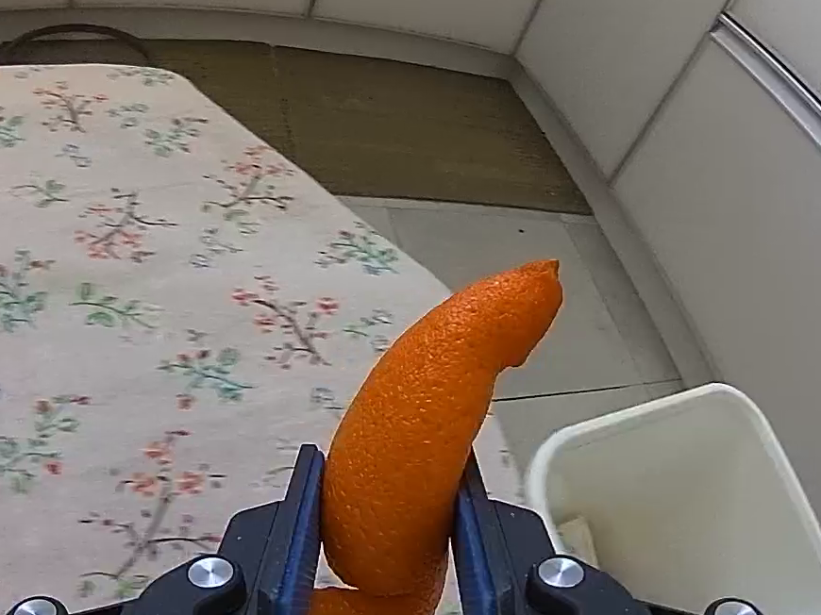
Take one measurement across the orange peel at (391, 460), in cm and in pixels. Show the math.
Physical span ~ 2.6 cm
Endpoints: (333, 436), (459, 488)
Span in pixels = sqrt((459 - 333)**2 + (488 - 436)**2) = 136 px
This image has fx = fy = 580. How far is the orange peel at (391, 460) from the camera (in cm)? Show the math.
Depth = focal length * physical span / span in pixels = 580 * 2.6 / 136 = 11.1 cm
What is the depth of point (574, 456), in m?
0.31
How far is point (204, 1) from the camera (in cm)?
80.2
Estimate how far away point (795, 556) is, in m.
0.32
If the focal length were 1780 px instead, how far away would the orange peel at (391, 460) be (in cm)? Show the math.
Depth = focal length * physical span / span in pixels = 1780 * 2.6 / 136 = 34.0 cm
